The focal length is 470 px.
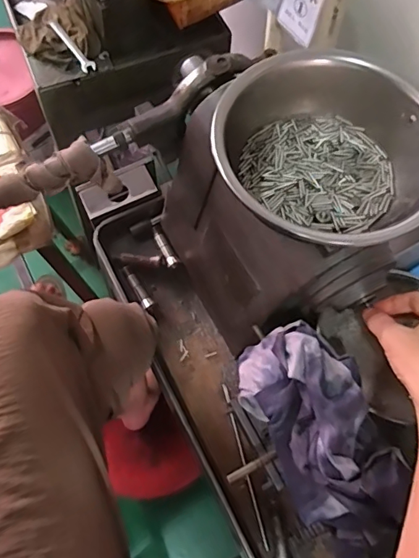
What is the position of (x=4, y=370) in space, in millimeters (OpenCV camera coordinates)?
(-171, 75, 371)

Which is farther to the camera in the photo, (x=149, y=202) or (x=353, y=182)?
(x=149, y=202)

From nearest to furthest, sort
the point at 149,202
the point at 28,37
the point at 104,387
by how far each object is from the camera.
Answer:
the point at 104,387 < the point at 149,202 < the point at 28,37

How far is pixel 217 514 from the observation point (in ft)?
3.935

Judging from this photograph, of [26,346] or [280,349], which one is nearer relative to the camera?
[26,346]

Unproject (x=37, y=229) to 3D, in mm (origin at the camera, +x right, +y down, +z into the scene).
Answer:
(-288, -84, 741)

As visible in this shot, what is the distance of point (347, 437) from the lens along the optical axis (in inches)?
15.53

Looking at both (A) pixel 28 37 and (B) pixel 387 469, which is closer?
(B) pixel 387 469

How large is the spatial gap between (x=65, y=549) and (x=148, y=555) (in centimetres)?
93.6

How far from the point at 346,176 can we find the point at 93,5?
58.7 cm

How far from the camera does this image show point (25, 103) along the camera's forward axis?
123.8 cm

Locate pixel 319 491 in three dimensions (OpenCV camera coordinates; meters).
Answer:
(0.083, 0.167, 0.397)

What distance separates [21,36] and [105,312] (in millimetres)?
610

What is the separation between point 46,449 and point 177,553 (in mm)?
963

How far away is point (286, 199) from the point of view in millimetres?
418

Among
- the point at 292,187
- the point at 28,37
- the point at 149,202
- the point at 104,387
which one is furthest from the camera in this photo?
the point at 28,37

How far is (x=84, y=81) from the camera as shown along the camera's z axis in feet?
2.694

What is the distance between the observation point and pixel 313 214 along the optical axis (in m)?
0.414

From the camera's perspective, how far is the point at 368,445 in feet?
1.332

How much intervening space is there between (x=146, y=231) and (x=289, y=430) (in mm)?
400

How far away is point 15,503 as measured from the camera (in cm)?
35.7

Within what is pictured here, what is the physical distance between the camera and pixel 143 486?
0.867m

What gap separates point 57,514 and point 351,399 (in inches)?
9.78
